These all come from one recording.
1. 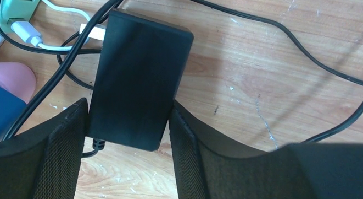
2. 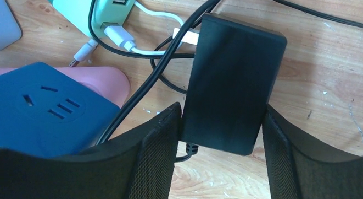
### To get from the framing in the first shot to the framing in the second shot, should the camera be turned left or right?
left

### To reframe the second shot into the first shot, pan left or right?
right

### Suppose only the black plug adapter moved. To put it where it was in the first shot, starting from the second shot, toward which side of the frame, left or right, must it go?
left

